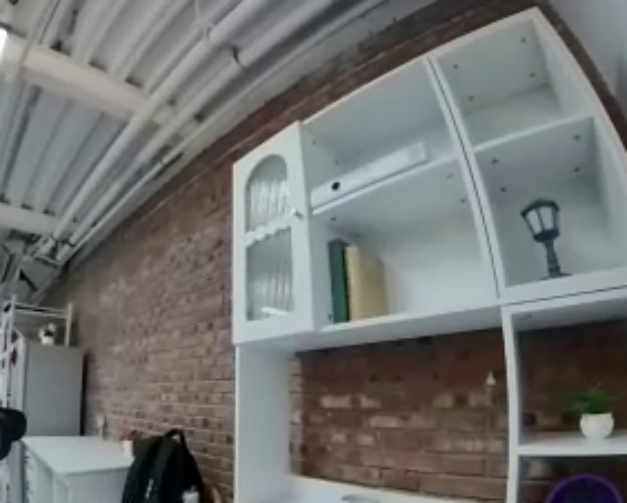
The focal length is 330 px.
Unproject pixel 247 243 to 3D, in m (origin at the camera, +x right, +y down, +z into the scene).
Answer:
(-0.206, -0.029, 1.086)

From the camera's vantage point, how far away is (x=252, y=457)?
90.9 cm

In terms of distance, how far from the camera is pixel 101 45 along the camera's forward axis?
1645 millimetres

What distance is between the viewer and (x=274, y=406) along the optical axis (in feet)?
3.442

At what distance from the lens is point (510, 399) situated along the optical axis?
57.8cm

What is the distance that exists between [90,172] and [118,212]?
1.489 ft

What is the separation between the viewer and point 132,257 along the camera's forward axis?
230.9 cm

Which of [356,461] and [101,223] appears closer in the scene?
[356,461]

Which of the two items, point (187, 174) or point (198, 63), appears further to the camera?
point (187, 174)

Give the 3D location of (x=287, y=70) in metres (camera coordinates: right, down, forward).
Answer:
(-0.092, -0.913, 1.696)

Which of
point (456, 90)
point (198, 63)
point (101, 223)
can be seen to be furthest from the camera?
point (101, 223)

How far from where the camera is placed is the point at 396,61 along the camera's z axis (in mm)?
1431

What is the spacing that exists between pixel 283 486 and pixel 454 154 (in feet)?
3.617

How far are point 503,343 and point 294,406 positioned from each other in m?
0.739

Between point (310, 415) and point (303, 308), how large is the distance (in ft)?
1.670

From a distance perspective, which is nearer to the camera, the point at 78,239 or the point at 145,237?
the point at 145,237

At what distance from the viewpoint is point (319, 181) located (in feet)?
3.506

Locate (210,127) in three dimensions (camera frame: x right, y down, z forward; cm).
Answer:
(-56.1, -73.4, 191.2)

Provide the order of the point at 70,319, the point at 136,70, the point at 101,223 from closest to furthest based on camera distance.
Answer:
the point at 136,70 → the point at 101,223 → the point at 70,319

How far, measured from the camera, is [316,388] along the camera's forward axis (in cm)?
115.7

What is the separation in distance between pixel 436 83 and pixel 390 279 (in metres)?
0.549

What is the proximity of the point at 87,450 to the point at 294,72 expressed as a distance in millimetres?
2485

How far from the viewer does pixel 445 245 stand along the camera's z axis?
3.278ft
